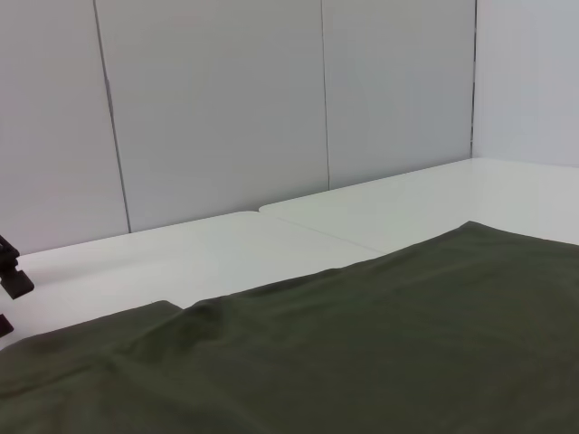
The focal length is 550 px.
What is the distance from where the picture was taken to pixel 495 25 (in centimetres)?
114.8

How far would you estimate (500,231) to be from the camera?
2.395 feet

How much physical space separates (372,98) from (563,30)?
0.371m

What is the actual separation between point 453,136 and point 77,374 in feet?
3.289

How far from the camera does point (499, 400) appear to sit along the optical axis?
14.59 inches

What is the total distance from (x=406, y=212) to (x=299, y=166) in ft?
0.807

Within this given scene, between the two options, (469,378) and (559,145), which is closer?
(469,378)

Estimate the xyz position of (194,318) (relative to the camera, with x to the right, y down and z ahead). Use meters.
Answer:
(-0.092, 0.092, 0.507)

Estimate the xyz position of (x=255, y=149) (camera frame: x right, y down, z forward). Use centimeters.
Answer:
(-6.8, -12.2, 95.8)

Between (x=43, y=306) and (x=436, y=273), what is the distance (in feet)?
1.386

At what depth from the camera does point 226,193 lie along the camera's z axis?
37.12 inches

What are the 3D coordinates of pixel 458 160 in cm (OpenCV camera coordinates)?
(37.3, -13.4, 125.4)

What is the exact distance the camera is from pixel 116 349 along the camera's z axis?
462mm

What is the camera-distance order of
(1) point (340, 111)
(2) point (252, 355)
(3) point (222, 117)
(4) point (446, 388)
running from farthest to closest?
(1) point (340, 111) > (3) point (222, 117) > (2) point (252, 355) > (4) point (446, 388)

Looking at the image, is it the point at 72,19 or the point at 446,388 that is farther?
the point at 72,19

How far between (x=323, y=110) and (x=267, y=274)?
1.570ft

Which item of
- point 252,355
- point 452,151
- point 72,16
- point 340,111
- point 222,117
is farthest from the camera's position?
point 452,151

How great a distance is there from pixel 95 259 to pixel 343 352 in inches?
16.73

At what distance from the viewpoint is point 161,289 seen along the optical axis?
614 millimetres

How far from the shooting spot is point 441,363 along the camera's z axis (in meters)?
0.421

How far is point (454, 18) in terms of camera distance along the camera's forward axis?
1.152 meters

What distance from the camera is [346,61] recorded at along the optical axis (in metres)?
1.030

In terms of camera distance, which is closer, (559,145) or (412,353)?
(412,353)
